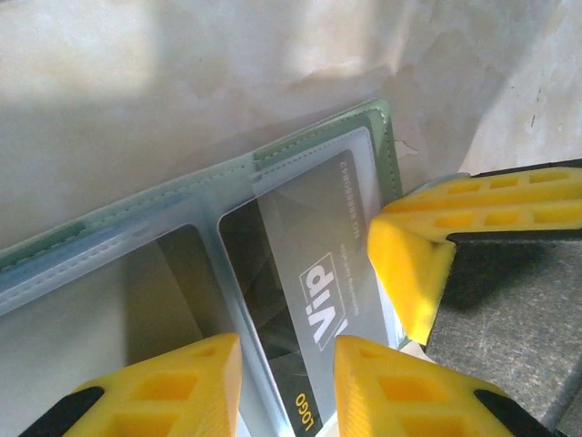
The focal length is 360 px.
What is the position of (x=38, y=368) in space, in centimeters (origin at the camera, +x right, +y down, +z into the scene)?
(-5.1, 3.0, 7.3)

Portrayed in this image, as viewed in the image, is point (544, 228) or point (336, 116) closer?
point (544, 228)

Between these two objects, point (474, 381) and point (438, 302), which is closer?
point (474, 381)

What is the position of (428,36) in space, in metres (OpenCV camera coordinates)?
(0.055, -0.070, 0.134)

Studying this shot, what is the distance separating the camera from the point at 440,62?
141 millimetres

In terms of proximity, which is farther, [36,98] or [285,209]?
[285,209]

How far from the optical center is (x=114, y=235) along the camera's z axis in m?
0.08

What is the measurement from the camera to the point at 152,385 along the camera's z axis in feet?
0.23

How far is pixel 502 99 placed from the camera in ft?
0.57

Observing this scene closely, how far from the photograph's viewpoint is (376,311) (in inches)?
5.30

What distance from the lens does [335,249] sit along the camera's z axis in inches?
4.56

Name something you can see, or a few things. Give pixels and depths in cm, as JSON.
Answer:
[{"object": "grey credit card", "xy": [309, 273], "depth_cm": 10.9}]

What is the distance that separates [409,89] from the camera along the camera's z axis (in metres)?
0.13

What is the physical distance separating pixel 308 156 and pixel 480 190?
0.06 meters

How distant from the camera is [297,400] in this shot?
4.47 inches

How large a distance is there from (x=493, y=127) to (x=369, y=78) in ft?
0.30

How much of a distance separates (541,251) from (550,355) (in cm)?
2.6

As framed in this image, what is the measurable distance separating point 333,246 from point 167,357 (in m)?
0.06
